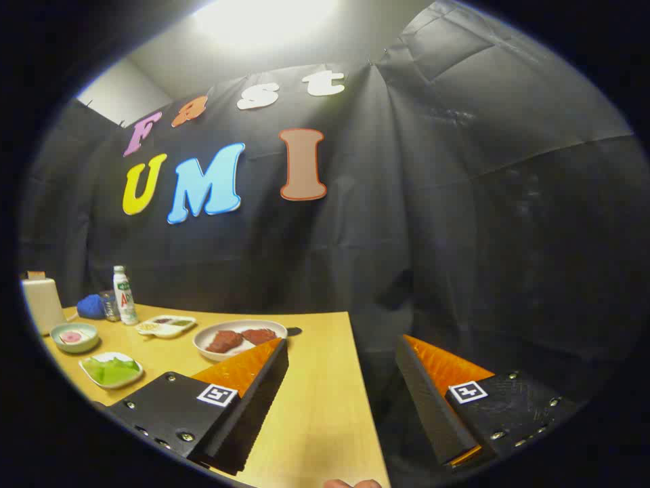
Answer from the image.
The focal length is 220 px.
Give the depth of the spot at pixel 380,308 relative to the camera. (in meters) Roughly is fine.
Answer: Around 0.62m.
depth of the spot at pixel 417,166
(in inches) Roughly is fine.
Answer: 23in.
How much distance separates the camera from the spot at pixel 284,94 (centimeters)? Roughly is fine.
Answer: About 69cm.
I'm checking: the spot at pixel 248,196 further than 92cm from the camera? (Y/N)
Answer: N
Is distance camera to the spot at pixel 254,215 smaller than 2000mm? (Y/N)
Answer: Y
